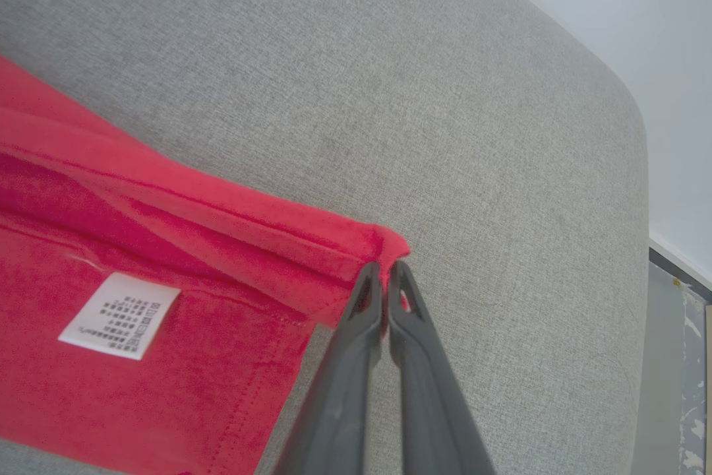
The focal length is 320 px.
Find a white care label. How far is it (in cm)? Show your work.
Location: (119, 315)
Opposite edges: (90, 299), (154, 335)
Size in the image = √((154 - 90)² + (335 - 299)²) = 73 px
Real size ≈ 2.7 cm
Distance from the camera = focal length × real size / size in the image = 320 × 2.7 / 73 = 11.8 cm
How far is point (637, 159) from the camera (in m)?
0.33
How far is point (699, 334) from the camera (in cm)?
86.9
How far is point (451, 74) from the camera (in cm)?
22.5
